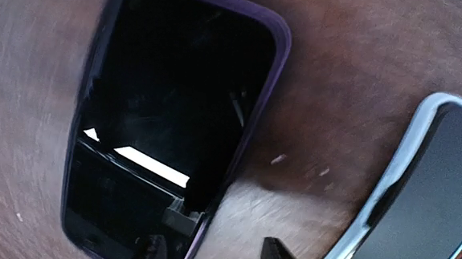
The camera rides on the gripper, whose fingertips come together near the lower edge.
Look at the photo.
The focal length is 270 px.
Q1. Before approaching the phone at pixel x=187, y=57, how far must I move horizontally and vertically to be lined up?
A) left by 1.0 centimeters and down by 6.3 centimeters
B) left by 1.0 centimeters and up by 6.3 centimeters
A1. B

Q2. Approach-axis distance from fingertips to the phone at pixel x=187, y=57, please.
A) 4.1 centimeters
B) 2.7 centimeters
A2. A

